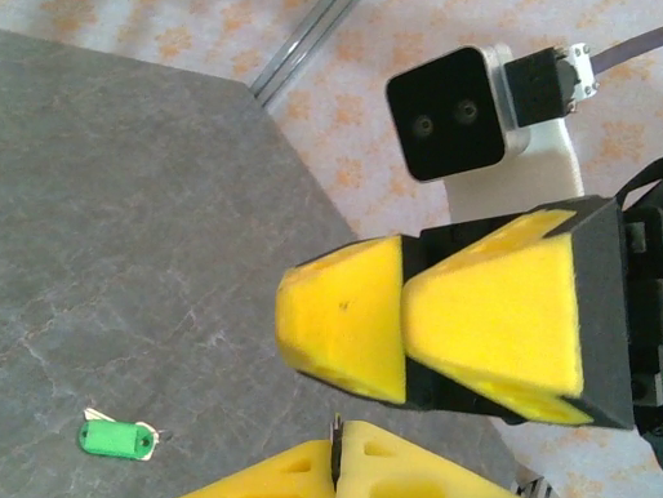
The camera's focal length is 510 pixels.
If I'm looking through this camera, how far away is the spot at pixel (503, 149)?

172 millimetres.

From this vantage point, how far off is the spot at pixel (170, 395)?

378 millimetres.

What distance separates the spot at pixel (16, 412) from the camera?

298 millimetres.

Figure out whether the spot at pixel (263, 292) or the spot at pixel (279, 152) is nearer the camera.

The spot at pixel (263, 292).

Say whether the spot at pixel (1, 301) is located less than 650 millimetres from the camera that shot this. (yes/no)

Yes.

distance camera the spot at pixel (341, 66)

791 millimetres.

